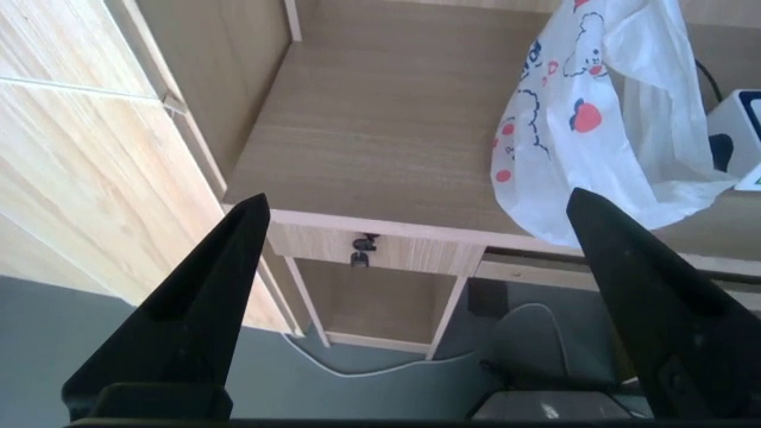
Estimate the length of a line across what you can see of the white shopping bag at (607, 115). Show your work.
Physical size ≈ 25.0 cm
Edges: (493, 153), (698, 85)
Size in pixels = √((698 − 493)² + (153 − 85)²) = 216 px
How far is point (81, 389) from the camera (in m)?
0.067
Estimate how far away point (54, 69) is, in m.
0.383
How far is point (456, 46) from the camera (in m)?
0.637
